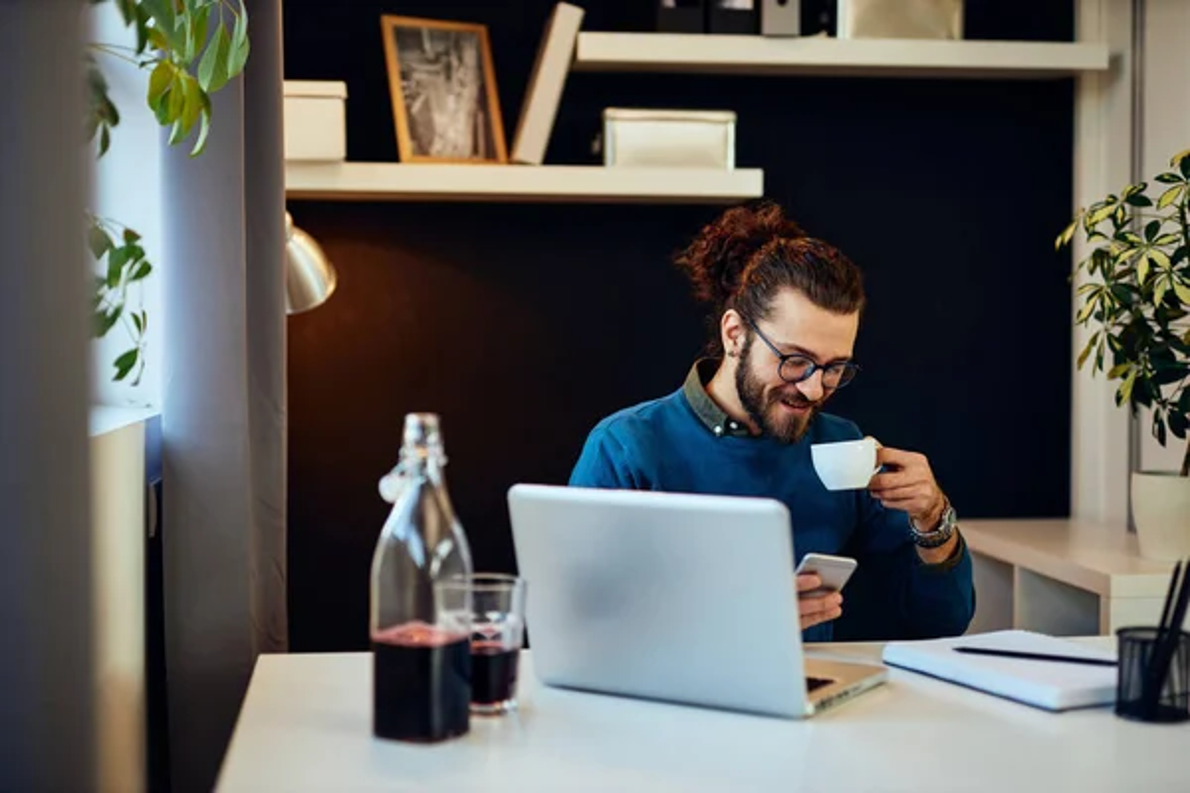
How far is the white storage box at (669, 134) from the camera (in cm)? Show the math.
Endpoints: (602, 137), (735, 140)
Real size ≈ 30.5 cm
Size in the image = √((735 − 602)² + (140 − 137)²) = 133 px
Focal length ≈ 1590 px
Distance = focal length × real size / size in the image = 1590 × 30.5 / 133 = 364.6 cm
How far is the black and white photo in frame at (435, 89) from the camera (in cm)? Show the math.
Endpoints: (443, 20), (443, 162)
Real size ≈ 32.8 cm
Size in the image = 162 − 20 = 142 px
Distance = focal length × real size / size in the image = 1590 × 32.8 / 142 = 367.3 cm
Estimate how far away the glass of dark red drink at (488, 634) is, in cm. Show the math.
Endpoints: (484, 572), (484, 714)
Real size ≈ 14.7 cm
Size in the image = 714 − 572 = 142 px
Distance = focal length × real size / size in the image = 1590 × 14.7 / 142 = 164.6 cm
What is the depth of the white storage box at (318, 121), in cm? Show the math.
Endpoints: (314, 80), (314, 161)
Real size ≈ 17.8 cm
Size in the image = 161 − 80 = 81 px
Distance = focal length × real size / size in the image = 1590 × 17.8 / 81 = 349.4 cm
